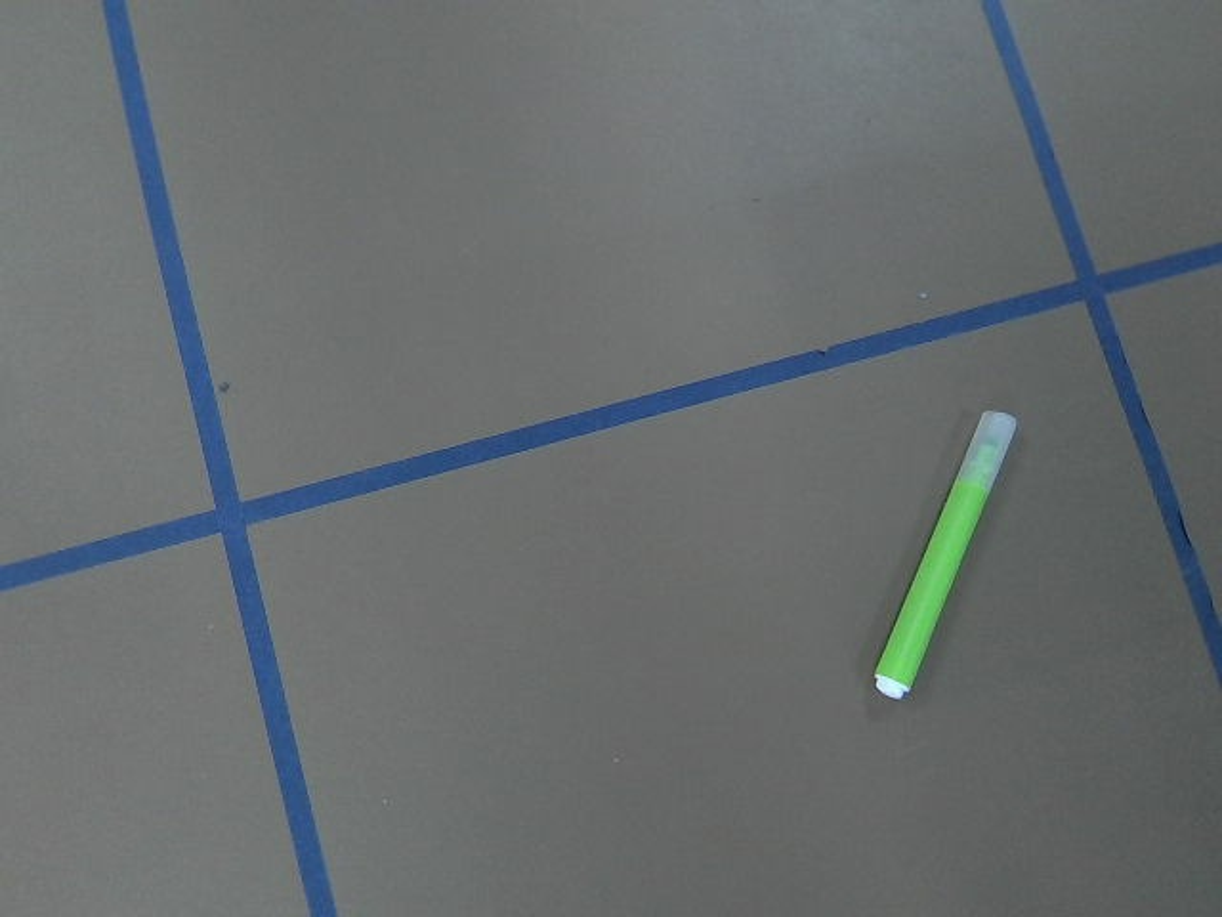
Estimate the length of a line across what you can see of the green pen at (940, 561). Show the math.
True span ≈ 13.6 cm
Edges: (886, 696), (1001, 412)
Span in the image = √((1001 - 886)² + (696 - 412)²) = 306 px
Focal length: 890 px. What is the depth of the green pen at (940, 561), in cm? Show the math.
Depth = focal length × true span / span in the image = 890 × 13.6 / 306 = 39.6 cm
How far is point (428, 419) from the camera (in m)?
0.389
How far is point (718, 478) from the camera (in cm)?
39.6
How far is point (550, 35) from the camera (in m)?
0.416
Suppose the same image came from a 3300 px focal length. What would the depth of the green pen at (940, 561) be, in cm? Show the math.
Depth = focal length × true span / span in the image = 3300 × 13.6 / 306 = 146.7 cm
